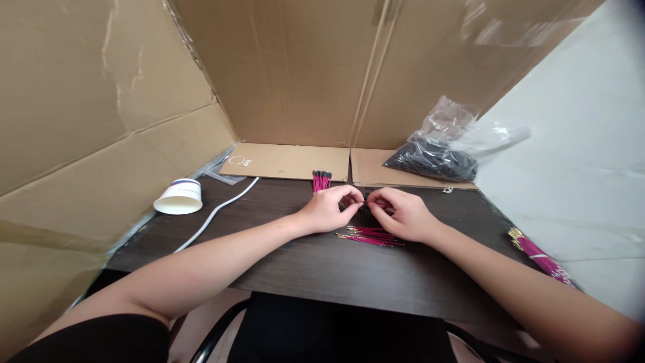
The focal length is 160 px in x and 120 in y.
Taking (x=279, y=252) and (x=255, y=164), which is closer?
(x=279, y=252)

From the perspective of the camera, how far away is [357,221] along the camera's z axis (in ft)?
1.31

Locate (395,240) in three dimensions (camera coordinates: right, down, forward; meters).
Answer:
(0.154, 0.148, 0.312)

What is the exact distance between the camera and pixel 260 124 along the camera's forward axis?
1.623 ft

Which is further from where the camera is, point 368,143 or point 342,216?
point 368,143

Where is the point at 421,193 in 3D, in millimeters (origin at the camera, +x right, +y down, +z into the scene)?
(276, 38, 420)

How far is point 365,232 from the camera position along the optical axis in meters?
0.32

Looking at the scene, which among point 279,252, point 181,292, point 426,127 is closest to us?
point 181,292

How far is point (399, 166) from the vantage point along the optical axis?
1.479 feet

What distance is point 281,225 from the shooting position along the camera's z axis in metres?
0.27

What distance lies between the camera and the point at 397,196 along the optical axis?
10.85 inches

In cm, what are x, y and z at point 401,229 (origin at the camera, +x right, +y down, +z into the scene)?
(13.9, 10.2, 26.2)

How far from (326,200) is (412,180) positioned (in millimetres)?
307

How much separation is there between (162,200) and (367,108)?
0.55m

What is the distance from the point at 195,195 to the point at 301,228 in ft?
0.85

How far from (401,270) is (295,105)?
1.744 feet

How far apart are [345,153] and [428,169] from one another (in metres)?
0.24

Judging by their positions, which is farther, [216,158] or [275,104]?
[216,158]

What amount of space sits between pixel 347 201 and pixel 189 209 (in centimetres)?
33.7

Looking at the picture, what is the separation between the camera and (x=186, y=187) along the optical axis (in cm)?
34.7

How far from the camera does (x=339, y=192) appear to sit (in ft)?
0.91

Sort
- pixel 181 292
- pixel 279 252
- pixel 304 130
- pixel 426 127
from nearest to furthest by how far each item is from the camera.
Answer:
1. pixel 181 292
2. pixel 279 252
3. pixel 426 127
4. pixel 304 130

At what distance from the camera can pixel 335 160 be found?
1.611 feet
